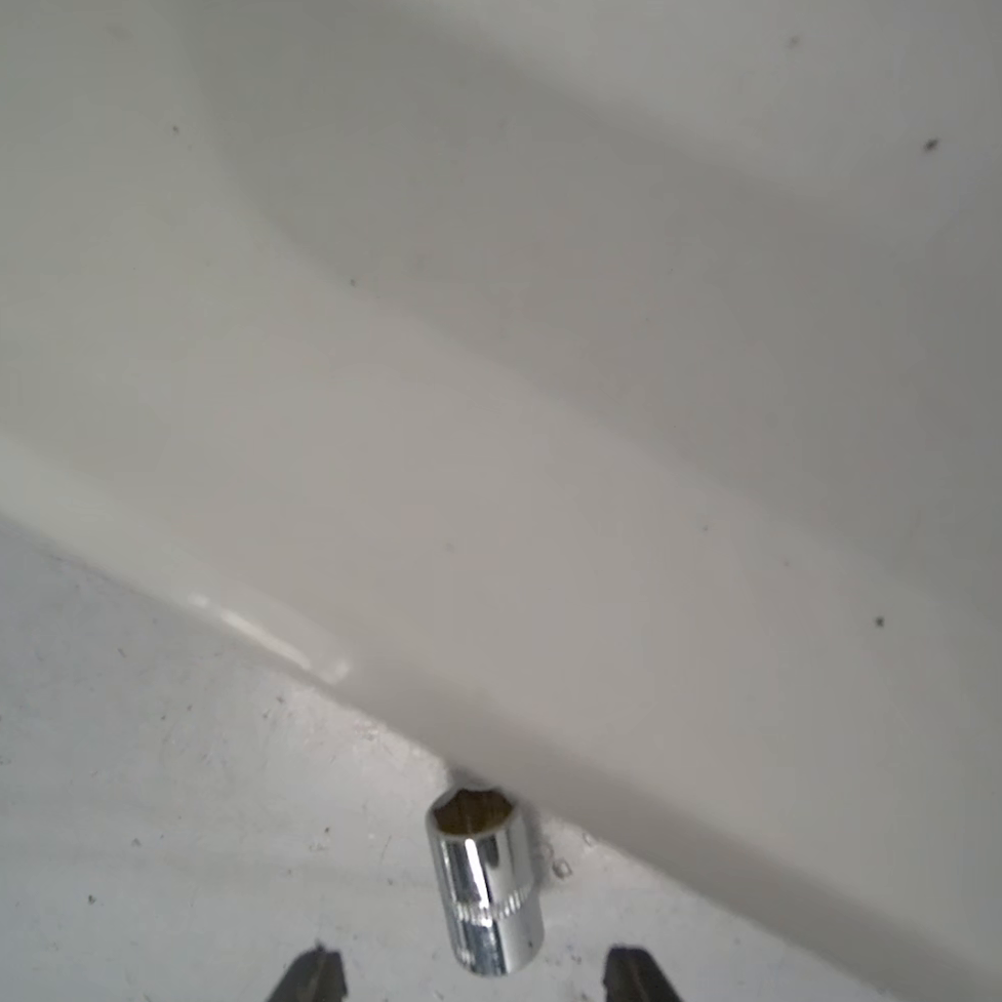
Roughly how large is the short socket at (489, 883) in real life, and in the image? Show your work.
True size ~ 3.6 cm
Endpoints: (469, 788), (508, 973)
Size in pixels = sqrt((508 - 469)**2 + (973 - 788)**2) = 189 px
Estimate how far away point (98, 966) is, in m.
0.153
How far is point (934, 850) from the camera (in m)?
0.114
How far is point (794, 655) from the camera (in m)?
0.108
